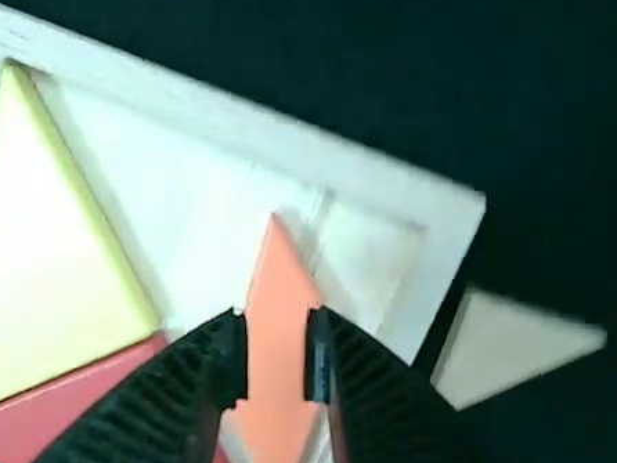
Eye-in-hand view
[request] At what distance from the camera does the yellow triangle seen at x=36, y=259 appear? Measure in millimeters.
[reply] About 149 mm
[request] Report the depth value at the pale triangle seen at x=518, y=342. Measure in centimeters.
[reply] About 14.9 cm
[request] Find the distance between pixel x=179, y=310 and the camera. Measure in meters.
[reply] About 0.155 m
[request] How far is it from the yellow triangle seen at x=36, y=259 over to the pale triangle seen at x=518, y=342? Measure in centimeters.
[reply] About 11.6 cm
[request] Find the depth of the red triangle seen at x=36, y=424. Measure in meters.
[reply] About 0.156 m
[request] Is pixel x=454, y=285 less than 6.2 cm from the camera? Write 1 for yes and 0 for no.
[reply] 0
